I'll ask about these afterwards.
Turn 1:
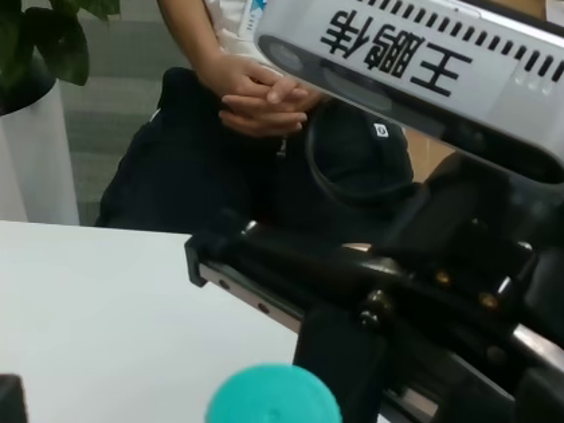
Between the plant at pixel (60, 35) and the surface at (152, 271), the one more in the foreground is the surface at (152, 271).
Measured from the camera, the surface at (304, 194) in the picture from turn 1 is 108 centimetres away.
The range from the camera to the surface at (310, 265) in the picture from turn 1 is 22 centimetres.
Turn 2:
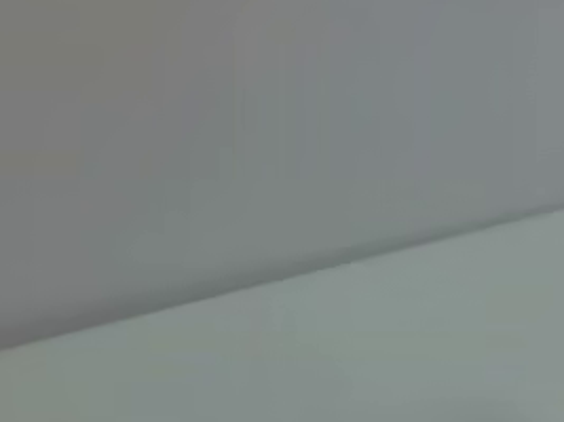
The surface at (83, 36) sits 36 centimetres from the camera.
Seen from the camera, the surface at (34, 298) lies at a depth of 40 centimetres.
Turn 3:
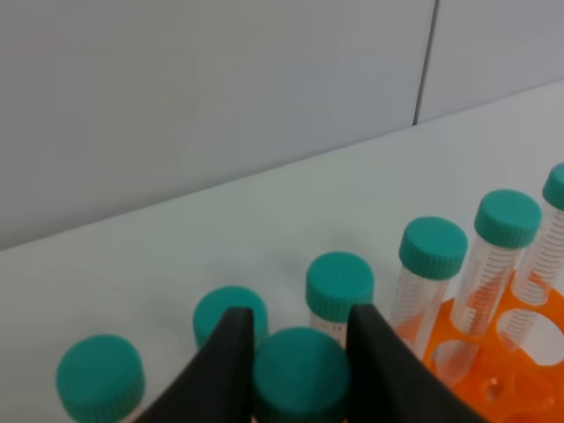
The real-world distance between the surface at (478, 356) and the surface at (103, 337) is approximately 17 centimetres.
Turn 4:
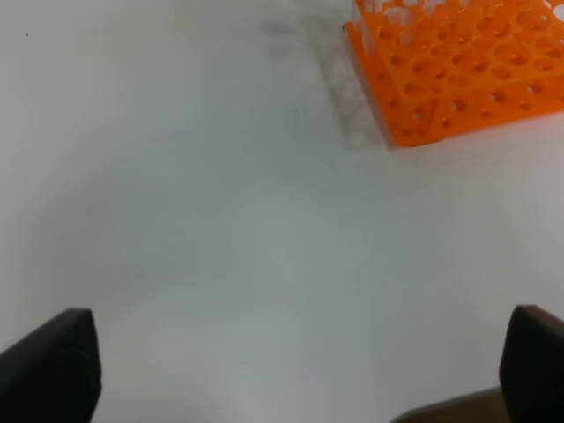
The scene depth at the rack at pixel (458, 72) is 46 centimetres.
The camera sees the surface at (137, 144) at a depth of 51 centimetres.
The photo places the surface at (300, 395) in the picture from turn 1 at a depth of 13 centimetres.
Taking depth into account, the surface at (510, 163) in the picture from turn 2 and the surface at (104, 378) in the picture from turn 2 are 17 centimetres apart.
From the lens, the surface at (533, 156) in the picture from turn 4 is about 48 centimetres away.
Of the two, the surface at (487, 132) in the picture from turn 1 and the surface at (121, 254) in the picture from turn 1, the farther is the surface at (121, 254) in the picture from turn 1.
